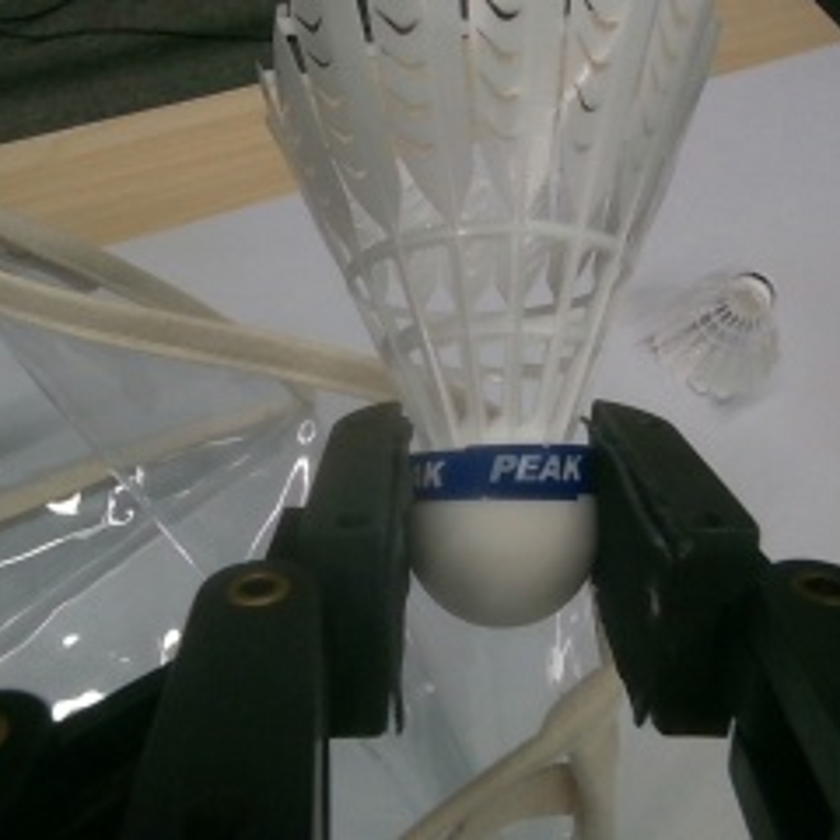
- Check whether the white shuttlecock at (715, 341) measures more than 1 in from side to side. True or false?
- true
